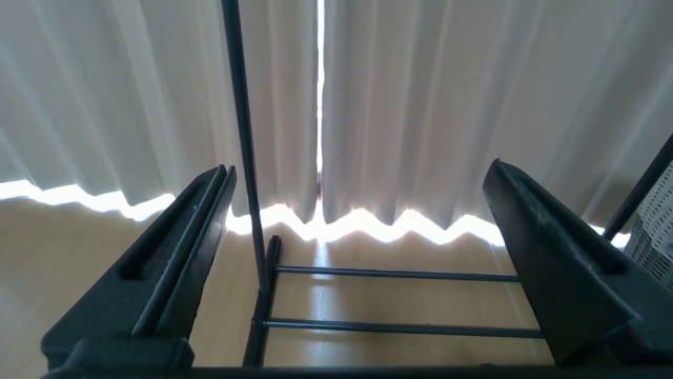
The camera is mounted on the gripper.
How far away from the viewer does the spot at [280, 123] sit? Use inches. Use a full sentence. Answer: From the look of it, the spot at [280, 123] is 36.4 in from the camera.
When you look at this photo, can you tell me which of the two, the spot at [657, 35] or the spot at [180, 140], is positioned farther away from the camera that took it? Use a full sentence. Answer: Between the spot at [657, 35] and the spot at [180, 140], the more distant from the lens is the spot at [180, 140].
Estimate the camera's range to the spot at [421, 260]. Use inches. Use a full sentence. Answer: In camera coordinates, the spot at [421, 260] has a depth of 38.7 in.
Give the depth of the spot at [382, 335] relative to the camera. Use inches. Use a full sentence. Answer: From the viewpoint of this photo, the spot at [382, 335] is 31.9 in away.
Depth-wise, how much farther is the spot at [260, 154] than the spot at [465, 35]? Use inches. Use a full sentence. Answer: Taking the spot at [465, 35] as the reference, the spot at [260, 154] is farther away by 9.1 in.
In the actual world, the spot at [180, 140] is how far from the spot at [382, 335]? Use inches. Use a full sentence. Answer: The actual distance between the spot at [180, 140] and the spot at [382, 335] is close to 29.5 in.
